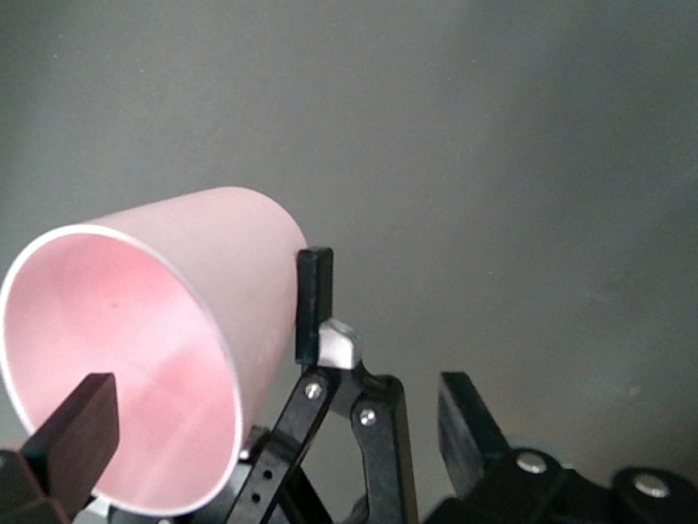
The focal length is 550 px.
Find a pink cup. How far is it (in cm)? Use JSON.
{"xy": [169, 295], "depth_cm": 22.1}
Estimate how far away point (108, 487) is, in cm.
17.5
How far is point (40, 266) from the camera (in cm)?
18.1
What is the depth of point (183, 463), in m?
0.183
